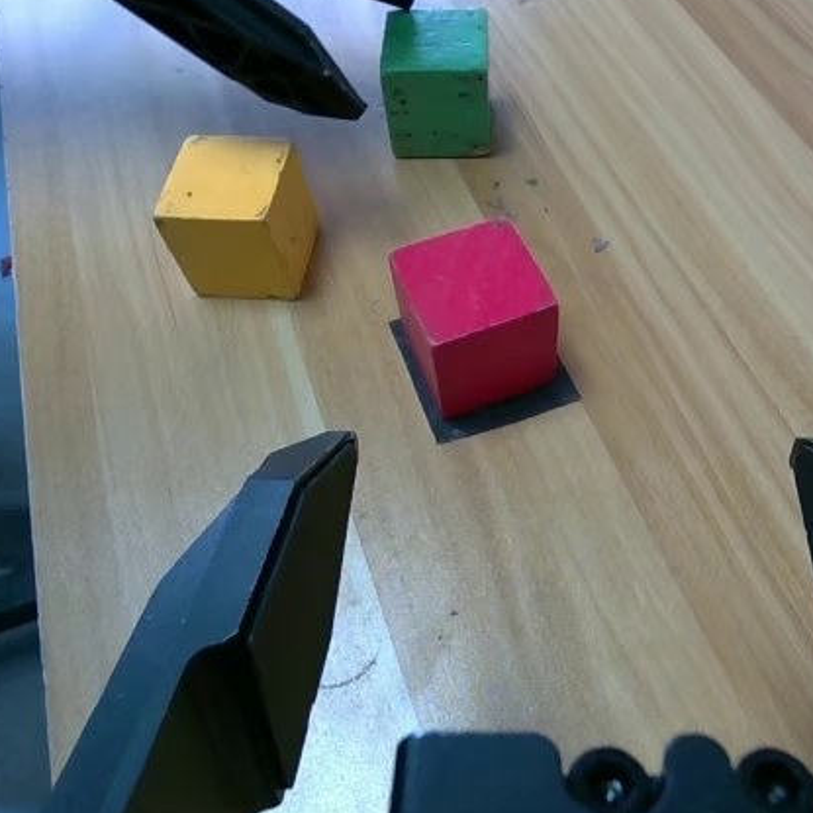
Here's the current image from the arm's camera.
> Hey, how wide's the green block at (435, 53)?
3.8 cm
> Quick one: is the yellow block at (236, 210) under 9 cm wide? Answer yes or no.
yes
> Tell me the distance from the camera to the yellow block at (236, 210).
24.6 cm
